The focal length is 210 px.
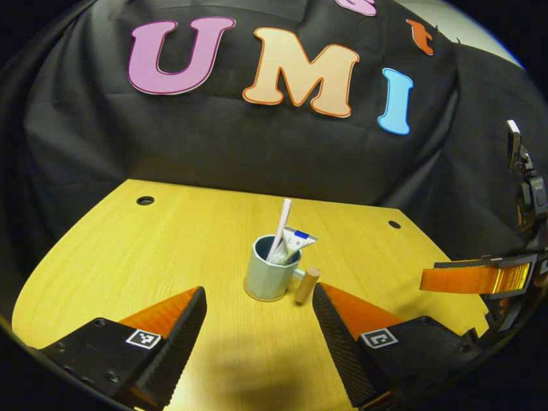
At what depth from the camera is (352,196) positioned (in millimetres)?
749

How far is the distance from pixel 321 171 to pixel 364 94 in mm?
344

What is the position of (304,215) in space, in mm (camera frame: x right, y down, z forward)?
(94, 34, 629)

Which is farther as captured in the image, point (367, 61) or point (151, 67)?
point (367, 61)

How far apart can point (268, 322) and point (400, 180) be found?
772 millimetres

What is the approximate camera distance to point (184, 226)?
46.1cm

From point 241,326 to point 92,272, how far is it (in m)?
0.30

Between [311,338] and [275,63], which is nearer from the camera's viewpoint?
[311,338]

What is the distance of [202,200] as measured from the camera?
58.6 centimetres

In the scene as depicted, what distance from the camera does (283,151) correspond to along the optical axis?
62.3 centimetres

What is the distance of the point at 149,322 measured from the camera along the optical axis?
8.0 cm

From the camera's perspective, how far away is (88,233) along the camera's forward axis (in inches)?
13.03

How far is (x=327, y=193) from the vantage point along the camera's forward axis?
72.7 cm

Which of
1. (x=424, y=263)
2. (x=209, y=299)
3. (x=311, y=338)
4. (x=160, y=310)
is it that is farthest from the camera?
(x=424, y=263)

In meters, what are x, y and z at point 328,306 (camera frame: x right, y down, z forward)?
(0.035, 0.072, 0.114)

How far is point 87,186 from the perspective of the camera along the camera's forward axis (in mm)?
487

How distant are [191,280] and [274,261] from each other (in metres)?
0.17
